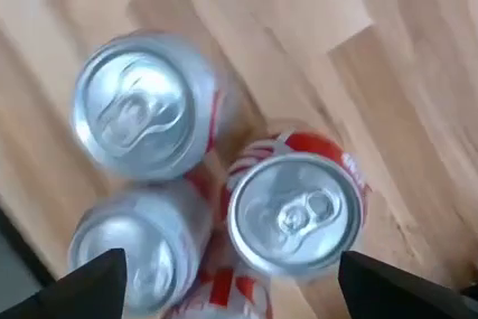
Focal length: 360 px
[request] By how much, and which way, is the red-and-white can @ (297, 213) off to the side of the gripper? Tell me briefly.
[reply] Close to 28 mm to the right.
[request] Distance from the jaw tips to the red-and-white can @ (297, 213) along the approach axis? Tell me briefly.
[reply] Estimated 47 mm.
